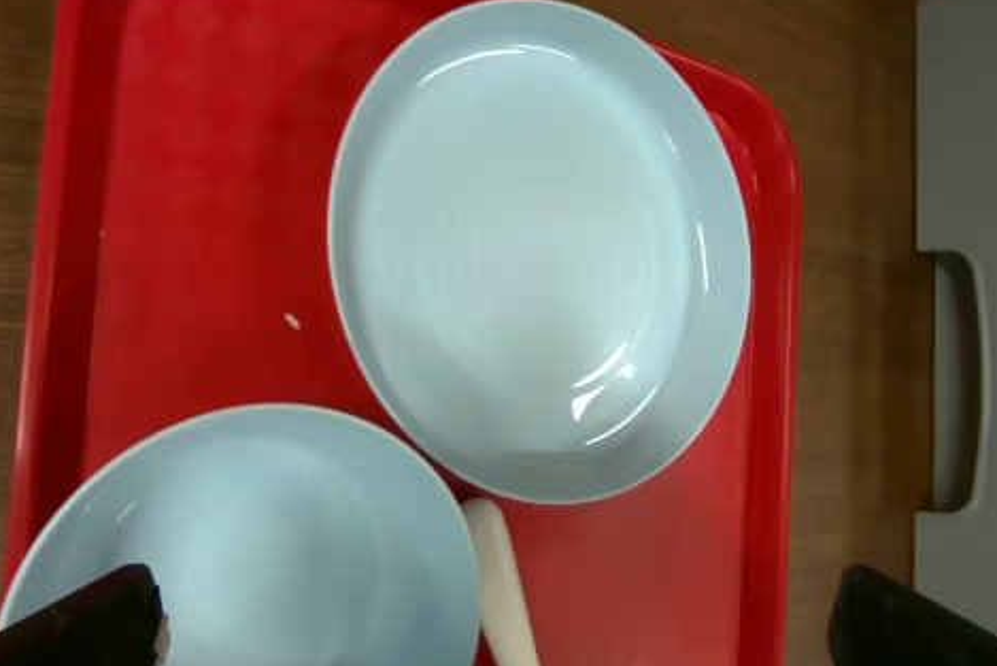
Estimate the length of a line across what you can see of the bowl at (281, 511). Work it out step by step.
Actual size ≈ 11.4 cm
Edge pixels: (18, 571), (475, 571)
Apparent size = 475 - 18 = 457 px
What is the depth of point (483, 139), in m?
0.263
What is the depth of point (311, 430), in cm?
20.1
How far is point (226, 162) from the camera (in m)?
0.219
